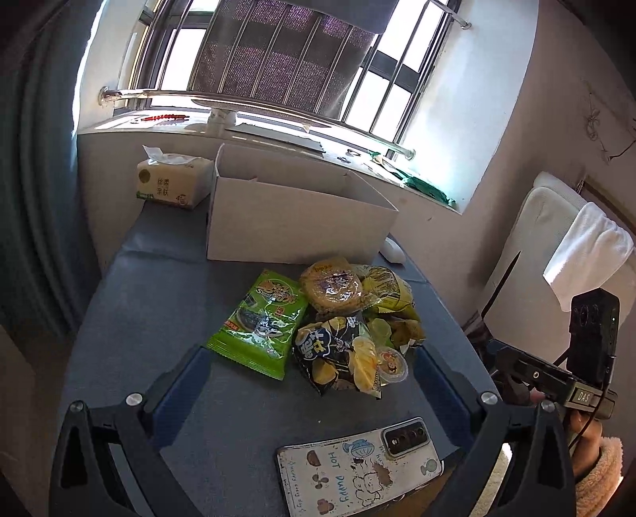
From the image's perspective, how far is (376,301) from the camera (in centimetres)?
29.6

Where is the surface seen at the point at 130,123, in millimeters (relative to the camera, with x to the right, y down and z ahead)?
(-492, -409, 418)

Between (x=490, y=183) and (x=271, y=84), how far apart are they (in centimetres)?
87.3

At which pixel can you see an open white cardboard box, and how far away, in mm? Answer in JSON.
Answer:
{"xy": [294, 219], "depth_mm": 319}

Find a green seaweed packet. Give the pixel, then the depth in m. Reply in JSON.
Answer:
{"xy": [260, 322], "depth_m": 0.249}

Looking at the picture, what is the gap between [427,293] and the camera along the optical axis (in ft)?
1.46

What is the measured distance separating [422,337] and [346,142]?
1.01 metres

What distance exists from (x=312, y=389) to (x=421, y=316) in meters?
0.24

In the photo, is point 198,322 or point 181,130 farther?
point 181,130

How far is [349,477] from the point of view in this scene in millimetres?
151

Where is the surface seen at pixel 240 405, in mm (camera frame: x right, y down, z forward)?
(-63, 114, 186)

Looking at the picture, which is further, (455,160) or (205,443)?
(455,160)

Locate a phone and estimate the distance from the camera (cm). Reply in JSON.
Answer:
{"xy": [357, 469], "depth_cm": 15.8}

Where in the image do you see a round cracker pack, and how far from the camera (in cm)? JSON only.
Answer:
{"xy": [332, 288], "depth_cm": 29.9}

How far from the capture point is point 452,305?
1084 mm

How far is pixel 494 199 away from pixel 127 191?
115.4cm

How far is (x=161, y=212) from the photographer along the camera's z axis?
14.23 inches

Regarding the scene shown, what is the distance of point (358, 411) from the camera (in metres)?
0.22

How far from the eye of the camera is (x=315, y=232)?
0.35m

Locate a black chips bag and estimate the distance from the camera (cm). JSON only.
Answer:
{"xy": [338, 358], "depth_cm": 20.6}

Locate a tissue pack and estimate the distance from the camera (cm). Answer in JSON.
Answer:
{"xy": [172, 183], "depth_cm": 35.8}

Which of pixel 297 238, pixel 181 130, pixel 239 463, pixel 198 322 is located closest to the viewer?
pixel 239 463

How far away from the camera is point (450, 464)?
0.578 ft
